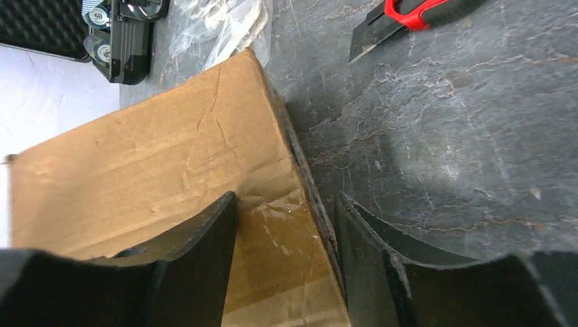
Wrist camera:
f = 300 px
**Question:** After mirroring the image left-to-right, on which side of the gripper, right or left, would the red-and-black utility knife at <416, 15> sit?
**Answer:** Left

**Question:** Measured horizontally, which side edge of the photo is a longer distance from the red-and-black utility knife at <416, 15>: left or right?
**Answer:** Left

